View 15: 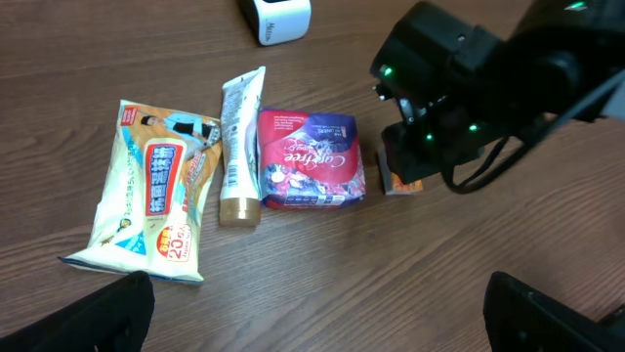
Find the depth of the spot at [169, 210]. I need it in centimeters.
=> 33.7
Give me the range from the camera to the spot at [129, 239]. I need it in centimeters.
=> 33.0
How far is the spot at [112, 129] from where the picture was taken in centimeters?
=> 39.7
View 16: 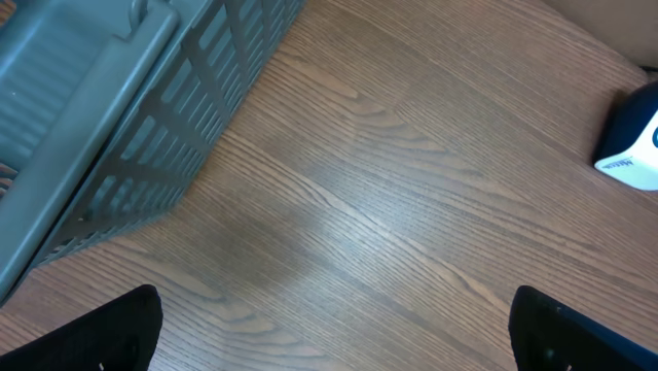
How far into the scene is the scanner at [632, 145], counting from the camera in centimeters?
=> 38.5
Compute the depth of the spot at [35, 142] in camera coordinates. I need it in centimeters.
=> 34.6
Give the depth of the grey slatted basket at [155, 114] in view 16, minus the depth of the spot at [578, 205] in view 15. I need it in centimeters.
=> -39.5
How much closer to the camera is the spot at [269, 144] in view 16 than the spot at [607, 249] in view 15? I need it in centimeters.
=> 15.9
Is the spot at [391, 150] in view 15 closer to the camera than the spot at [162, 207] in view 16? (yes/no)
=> No.
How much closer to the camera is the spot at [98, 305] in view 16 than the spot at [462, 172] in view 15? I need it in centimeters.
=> 16.7
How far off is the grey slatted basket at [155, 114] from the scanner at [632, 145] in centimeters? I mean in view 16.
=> 49.1
